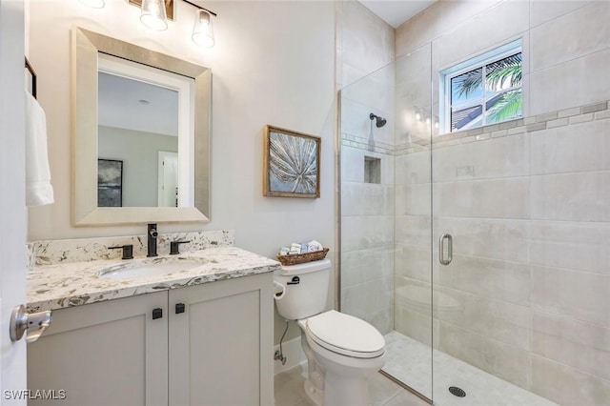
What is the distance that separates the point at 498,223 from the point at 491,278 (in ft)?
1.28

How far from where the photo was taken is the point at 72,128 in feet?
3.93

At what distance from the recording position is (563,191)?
61.3 inches

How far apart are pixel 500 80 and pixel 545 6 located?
0.45 meters

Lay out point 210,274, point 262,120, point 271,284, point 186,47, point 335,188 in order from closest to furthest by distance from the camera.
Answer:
1. point 210,274
2. point 271,284
3. point 186,47
4. point 262,120
5. point 335,188

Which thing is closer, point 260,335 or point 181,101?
point 260,335

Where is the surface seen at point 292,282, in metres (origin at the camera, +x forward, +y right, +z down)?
(1.65, -0.08, 0.49)

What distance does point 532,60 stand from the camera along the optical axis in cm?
170

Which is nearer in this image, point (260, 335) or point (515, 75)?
point (260, 335)

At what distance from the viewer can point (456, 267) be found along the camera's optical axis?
203 centimetres

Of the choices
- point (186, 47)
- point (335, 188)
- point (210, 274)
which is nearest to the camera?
point (210, 274)

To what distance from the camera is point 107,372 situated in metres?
0.85

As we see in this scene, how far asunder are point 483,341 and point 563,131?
1448 millimetres

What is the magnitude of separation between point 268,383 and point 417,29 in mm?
2934

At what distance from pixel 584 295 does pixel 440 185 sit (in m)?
1.02

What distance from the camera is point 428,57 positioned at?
2092mm

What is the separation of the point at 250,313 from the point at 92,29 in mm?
1471

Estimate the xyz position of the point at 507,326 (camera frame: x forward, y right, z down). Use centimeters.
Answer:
(178, 135, 82)

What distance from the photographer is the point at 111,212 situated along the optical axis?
1.27m

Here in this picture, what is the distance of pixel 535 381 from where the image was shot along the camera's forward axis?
1.65 meters

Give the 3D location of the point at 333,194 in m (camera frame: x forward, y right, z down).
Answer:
(2.16, 0.23, -0.07)

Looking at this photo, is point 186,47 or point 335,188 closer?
point 186,47

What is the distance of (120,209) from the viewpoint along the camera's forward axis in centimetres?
130
